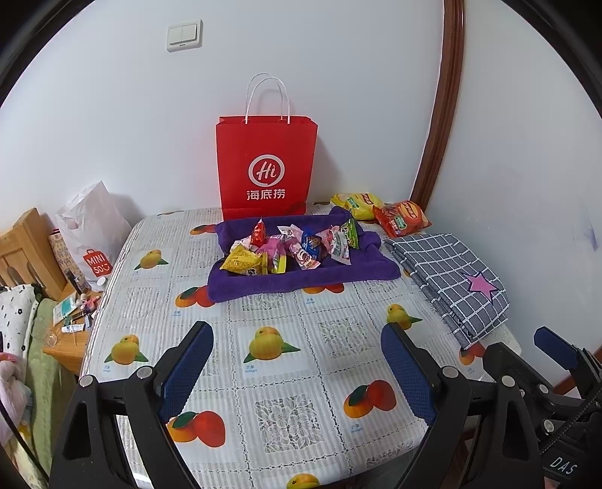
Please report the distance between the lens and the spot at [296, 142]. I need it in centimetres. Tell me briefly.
The spot at [296, 142] is at a depth of 47.1 centimetres.
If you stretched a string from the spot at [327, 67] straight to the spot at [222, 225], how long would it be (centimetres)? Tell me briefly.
The straight-line distance between the spot at [327, 67] and the spot at [222, 225] is 50.7 centimetres.
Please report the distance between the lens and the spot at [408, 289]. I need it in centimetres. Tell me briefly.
In this image, the depth of the spot at [408, 289] is roughly 45.6 centimetres.
